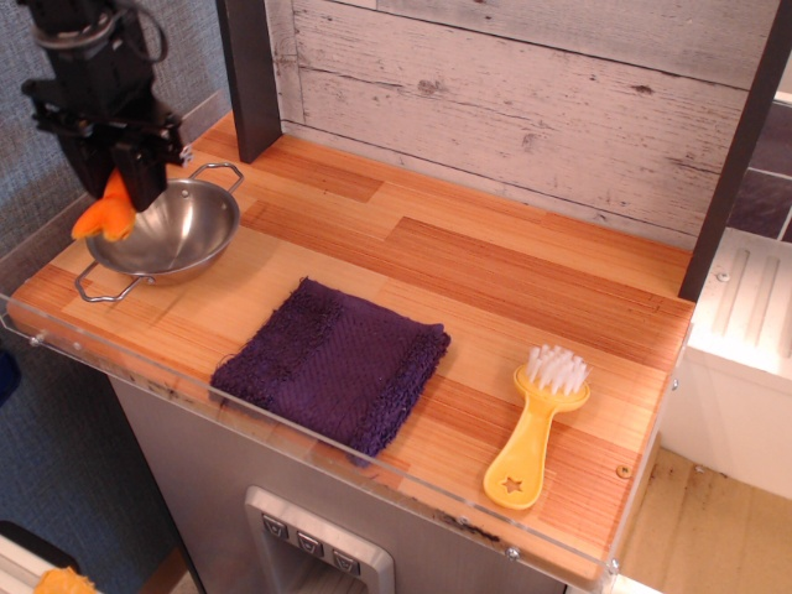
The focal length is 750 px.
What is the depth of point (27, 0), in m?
0.359
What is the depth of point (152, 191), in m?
0.451
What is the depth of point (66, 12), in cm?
36.5
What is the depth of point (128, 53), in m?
0.404
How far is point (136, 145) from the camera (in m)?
0.411
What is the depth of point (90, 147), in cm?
43.8
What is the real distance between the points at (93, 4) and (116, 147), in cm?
7.6
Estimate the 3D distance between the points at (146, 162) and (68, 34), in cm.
7.8
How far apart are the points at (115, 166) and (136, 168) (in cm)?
5.3
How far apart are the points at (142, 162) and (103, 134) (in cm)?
2.9
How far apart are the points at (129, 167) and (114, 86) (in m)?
0.045
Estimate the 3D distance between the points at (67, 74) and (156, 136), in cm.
5.4
